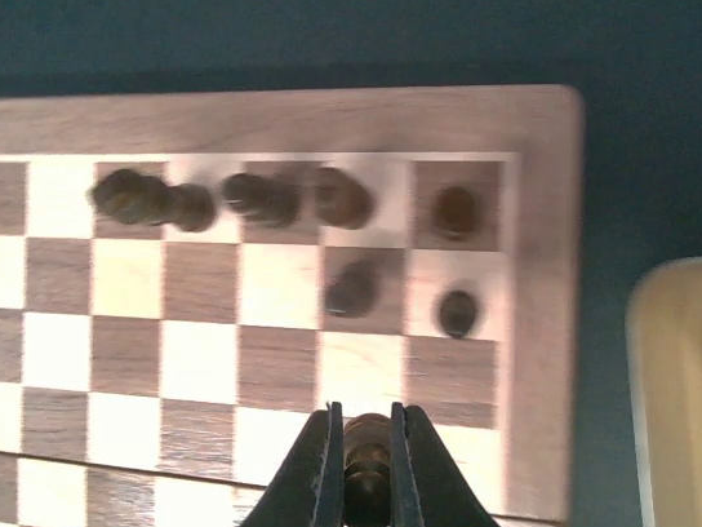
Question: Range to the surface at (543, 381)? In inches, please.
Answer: 6.5in

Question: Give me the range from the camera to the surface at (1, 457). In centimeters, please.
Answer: 20.5cm

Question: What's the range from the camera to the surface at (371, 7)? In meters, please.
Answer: 0.197m

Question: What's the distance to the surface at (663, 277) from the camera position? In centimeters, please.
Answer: 16.8cm

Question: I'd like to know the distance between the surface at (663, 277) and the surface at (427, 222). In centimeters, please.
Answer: 8.1cm

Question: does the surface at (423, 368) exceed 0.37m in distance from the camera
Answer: no

